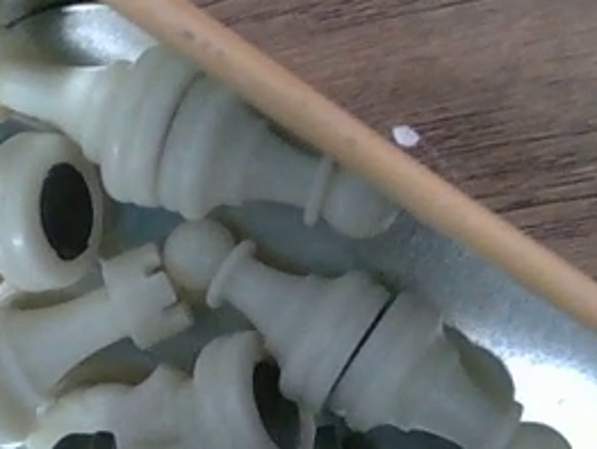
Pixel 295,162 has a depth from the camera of 3.7 inches.
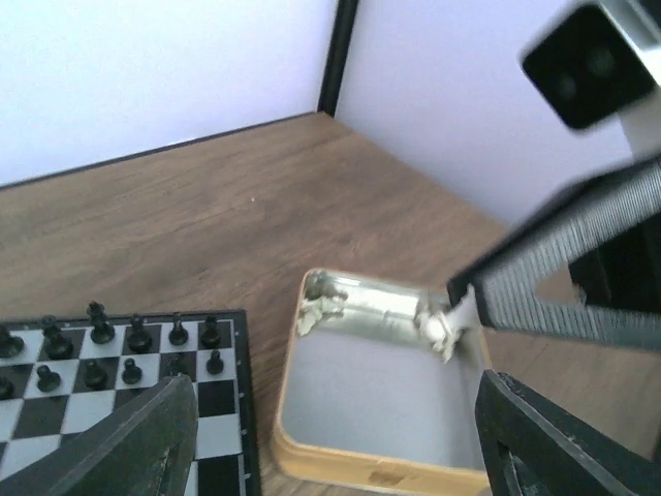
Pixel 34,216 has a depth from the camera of 18.4 inches.
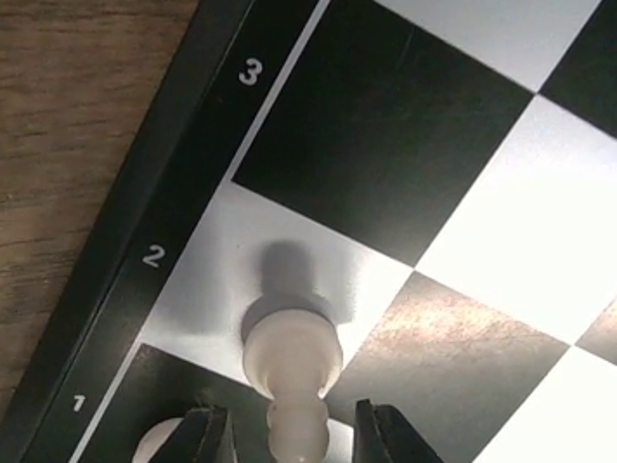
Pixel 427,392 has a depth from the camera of 4.6 inches.
